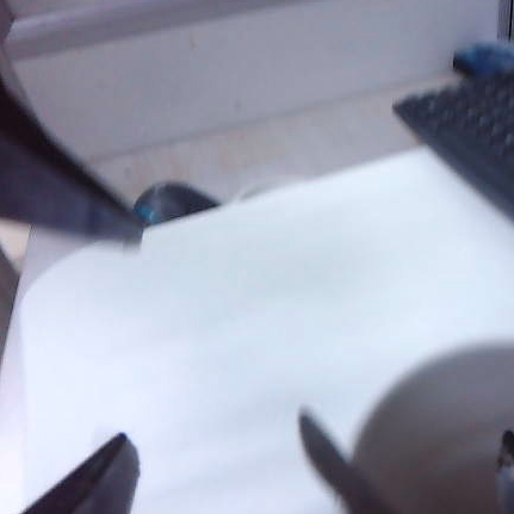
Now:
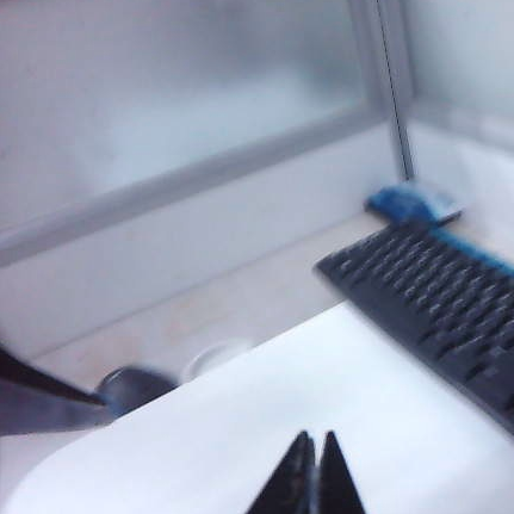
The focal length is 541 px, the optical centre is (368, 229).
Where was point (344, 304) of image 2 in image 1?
[422, 150]
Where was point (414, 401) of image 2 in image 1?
[500, 259]
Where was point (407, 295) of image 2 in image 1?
[506, 143]
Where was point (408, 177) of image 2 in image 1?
[510, 35]
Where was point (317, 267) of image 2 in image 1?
[398, 107]
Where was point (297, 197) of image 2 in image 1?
[379, 35]
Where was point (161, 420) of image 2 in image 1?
[203, 235]
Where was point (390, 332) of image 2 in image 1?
[479, 181]
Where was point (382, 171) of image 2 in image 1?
[481, 21]
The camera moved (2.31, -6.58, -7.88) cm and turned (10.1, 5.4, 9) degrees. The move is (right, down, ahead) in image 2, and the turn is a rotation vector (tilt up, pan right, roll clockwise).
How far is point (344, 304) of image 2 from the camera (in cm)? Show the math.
In image 1: (422, 150)
Lens distortion: small
Without the rotation = (422, 150) rotated by (-10.1, -5.4, -9) degrees = (365, 242)
Disparity in y = 242 - 304 = -62 px
Pixels from centre = 242 - 229 = 13 px
Depth = (focal length · move down - pixels from centre · move ahead) / disparity = (541 · (-6.58) - 13 · (-7.88)) / (-62) = (-3559.78 - (-102.44)) / (-62) = -3457.34 / (-62) = 55.8 cm
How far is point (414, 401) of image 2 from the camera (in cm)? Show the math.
In image 1: (500, 259)
Lens distortion: small
Without the rotation = (500, 259) rotated by (-10.1, -5.4, -9) degrees = (460, 337)
Disparity in y = 337 - 401 = -64 px
Pixels from centre = 337 - 229 = 108 px
Depth = (focal length · move down - pixels from centre · move ahead) / disparity = (541 · (-6.58) - 108 · (-7.88)) / (-64) = (-3559.78 - (-851.04)) / (-64) = -2708.74 / (-64) = 42.3 cm
